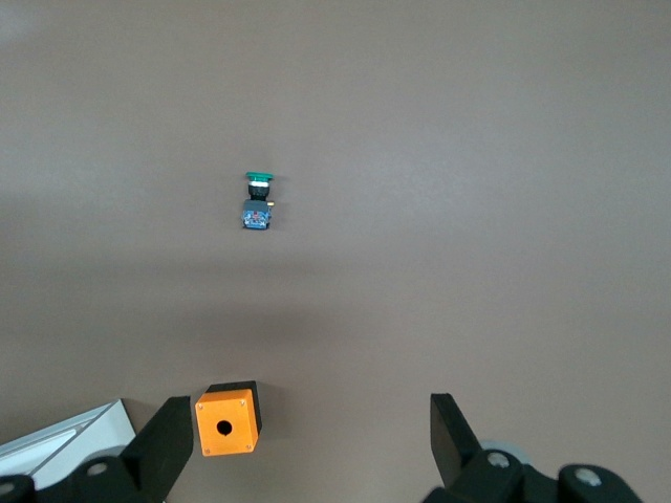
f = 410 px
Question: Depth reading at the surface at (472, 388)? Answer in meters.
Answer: 0.603 meters.

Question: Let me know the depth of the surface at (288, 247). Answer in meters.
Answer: 0.588 meters.

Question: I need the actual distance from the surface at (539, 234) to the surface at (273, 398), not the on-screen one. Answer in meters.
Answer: 0.460 meters.

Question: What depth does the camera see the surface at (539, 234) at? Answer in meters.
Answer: 0.578 meters.

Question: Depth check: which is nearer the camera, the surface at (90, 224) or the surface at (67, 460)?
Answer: The surface at (67, 460).

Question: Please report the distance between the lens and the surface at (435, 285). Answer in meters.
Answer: 0.589 meters.

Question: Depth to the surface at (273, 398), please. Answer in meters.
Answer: 0.612 meters.

